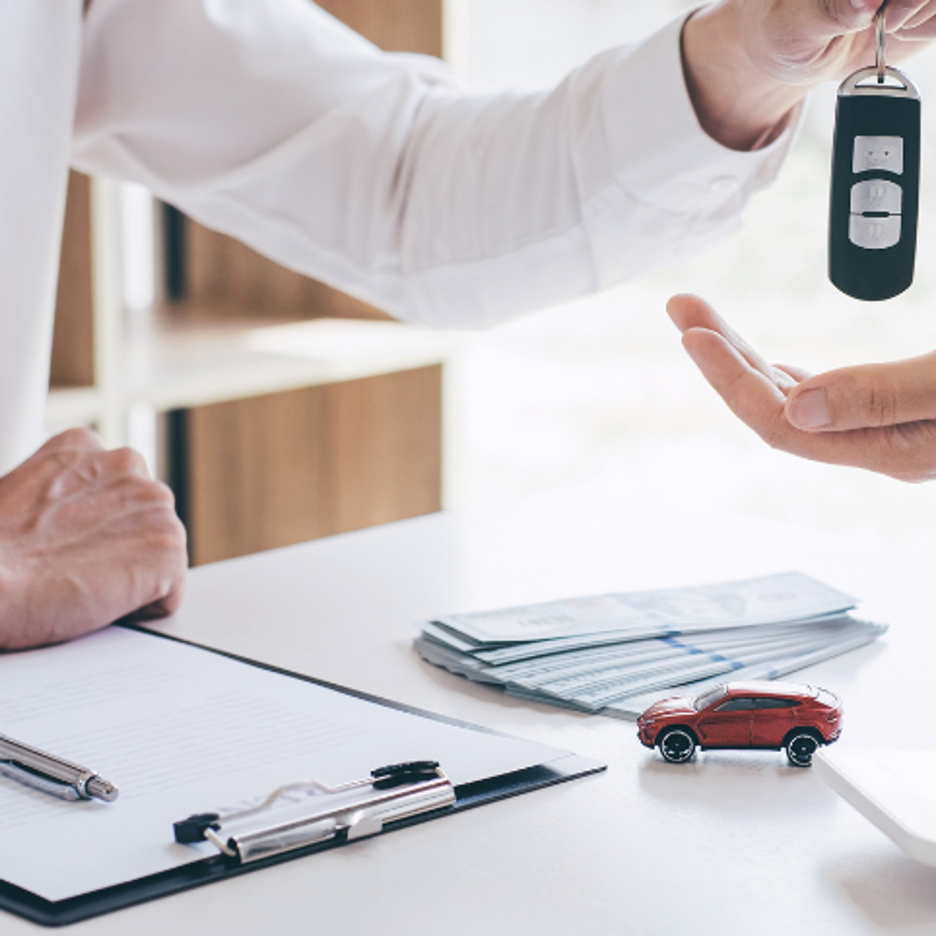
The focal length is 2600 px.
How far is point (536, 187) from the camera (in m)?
1.29
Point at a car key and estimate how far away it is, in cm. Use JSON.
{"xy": [876, 179], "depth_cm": 98.1}
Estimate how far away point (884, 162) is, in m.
0.98
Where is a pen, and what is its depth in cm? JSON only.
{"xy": [10, 756], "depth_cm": 87.5}
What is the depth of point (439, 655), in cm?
102.1
